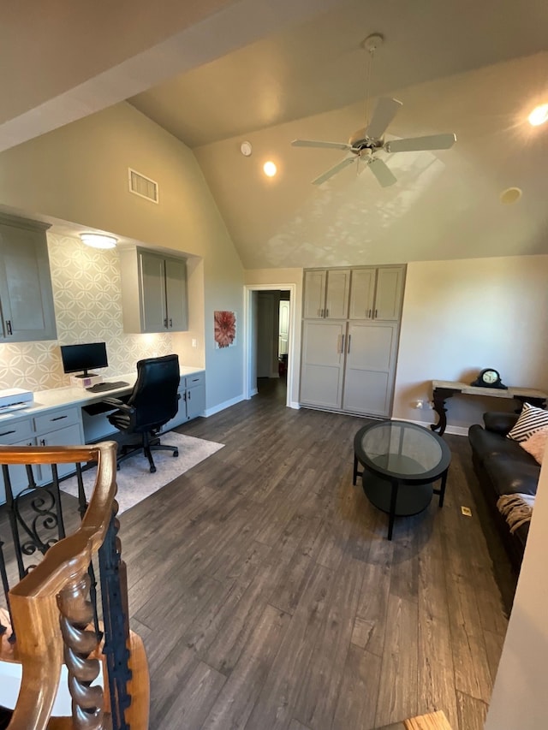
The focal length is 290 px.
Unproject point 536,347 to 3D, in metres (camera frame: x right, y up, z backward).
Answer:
(3.26, 0.21, -3.66)

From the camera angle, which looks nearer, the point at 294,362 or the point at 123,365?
the point at 123,365

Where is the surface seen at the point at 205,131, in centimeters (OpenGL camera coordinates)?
(-73, 249, -314)

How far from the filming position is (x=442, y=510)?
98.1 inches

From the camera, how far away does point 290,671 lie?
1367 millimetres

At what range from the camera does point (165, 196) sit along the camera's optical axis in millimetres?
3408

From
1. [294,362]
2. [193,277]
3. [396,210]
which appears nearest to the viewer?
[396,210]

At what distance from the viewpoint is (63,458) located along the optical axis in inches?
40.7

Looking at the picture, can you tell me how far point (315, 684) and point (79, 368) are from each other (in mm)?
3252

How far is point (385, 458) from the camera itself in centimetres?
248

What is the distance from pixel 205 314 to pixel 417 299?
2988 millimetres

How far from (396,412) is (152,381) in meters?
3.45

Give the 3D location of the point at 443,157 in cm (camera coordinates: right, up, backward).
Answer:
(161, 197, -281)

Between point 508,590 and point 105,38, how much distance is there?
335 centimetres

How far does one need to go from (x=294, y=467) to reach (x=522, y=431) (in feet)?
7.09

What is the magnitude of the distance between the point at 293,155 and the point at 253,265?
2.01 m

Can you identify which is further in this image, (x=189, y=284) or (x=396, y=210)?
(x=189, y=284)

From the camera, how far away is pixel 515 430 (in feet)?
9.05

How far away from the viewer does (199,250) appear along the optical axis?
13.1 ft

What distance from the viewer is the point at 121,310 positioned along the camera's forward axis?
373 centimetres

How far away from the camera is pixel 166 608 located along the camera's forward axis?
5.38ft

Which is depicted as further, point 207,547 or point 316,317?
point 316,317

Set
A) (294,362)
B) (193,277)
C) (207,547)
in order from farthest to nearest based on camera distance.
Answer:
(294,362) > (193,277) > (207,547)
